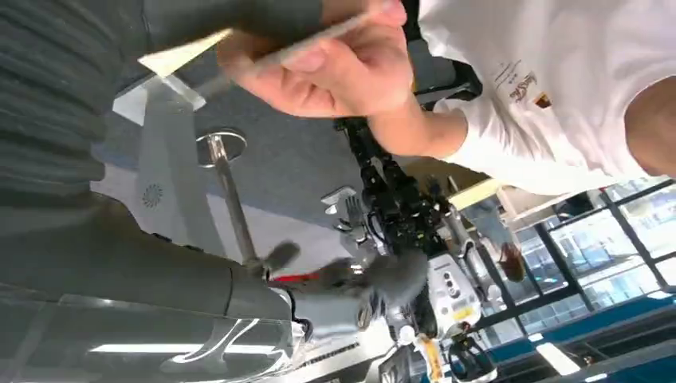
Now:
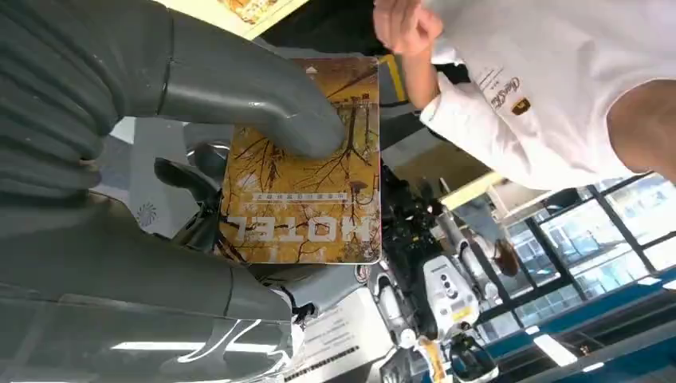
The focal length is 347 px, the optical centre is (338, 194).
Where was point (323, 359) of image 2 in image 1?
[322, 354]
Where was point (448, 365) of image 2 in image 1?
[447, 367]
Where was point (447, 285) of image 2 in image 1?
[450, 284]
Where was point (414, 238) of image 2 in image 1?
[419, 235]
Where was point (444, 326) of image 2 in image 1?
[444, 325]
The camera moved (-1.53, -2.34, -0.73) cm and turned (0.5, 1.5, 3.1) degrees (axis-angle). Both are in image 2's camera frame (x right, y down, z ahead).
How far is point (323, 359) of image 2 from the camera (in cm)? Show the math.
Same point in image 1: (322, 354)
Lens distortion: small
Without the rotation = (322, 354) rotated by (-0.5, -1.5, -3.1) degrees = (322, 359)
Parallax in x = 322 - 323 = -1 px, too small to triangulate
Depth by eye ≈ 740.6 cm
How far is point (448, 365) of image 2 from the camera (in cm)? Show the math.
Same point in image 1: (447, 367)
Lens distortion: small
Without the rotation = (447, 367) rotated by (-0.5, -1.5, -3.1) degrees = (447, 363)
Parallax in y = 363 - 365 = -2 px, too small to triangulate
Depth by eye ≈ 178.1 cm
